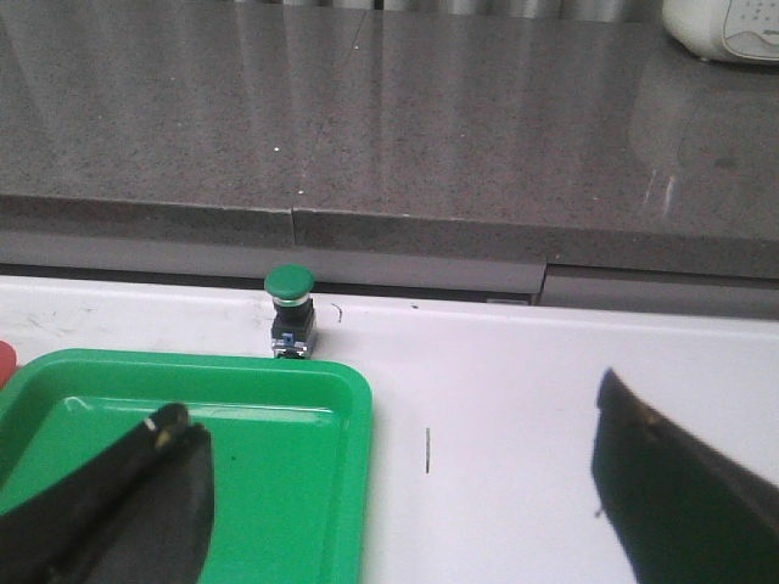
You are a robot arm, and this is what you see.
> I need to line up with the green button located at x=290, y=280. How far sideways? Round it.
Left 8 cm
> Need depth of the green button located at x=290, y=280 from the camera. Round it.
Approximately 46 cm
